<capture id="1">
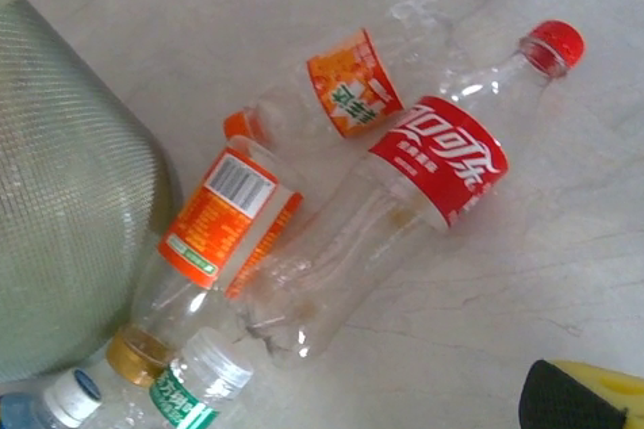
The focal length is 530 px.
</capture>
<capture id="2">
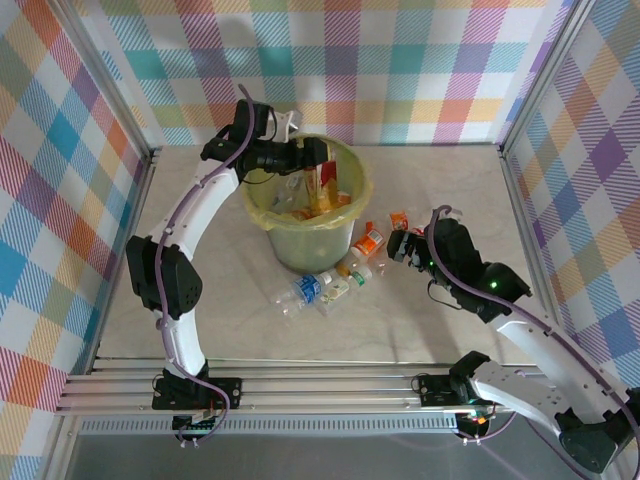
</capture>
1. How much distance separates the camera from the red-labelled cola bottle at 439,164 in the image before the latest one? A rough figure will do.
27 cm
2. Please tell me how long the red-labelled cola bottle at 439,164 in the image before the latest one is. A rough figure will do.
25 cm
